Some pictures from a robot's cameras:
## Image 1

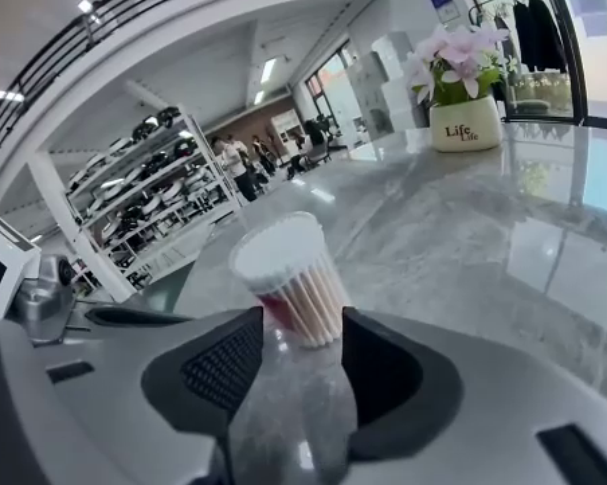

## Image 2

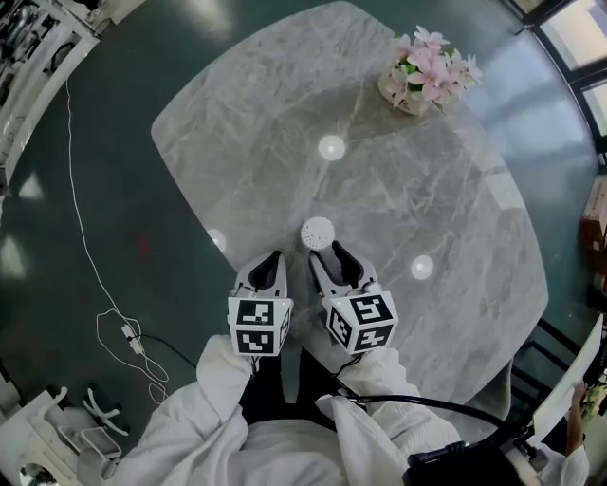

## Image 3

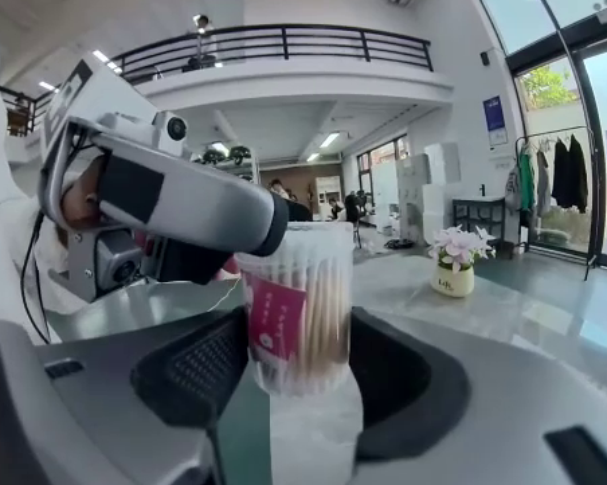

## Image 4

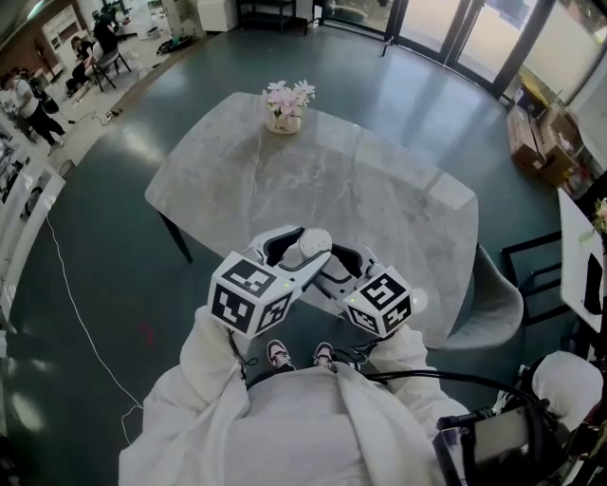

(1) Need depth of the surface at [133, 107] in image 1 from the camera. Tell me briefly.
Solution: Looks like 2349 mm.
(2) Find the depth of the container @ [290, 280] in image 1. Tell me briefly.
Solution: Roughly 99 mm from the viewpoint.
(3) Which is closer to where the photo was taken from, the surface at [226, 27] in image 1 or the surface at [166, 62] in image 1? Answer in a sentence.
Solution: The surface at [226, 27] in image 1 is the nearer one.
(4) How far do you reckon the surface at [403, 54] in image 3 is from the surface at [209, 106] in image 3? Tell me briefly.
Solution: Looks like 3217 mm.
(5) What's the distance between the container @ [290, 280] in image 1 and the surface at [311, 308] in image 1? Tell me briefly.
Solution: Looks like 23 mm.
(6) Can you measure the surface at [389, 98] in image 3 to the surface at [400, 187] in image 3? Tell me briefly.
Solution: Around 1845 mm.
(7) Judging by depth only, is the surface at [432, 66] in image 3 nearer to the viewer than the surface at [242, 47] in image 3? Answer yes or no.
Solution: No
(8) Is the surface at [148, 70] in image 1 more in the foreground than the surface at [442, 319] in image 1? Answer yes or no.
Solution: No
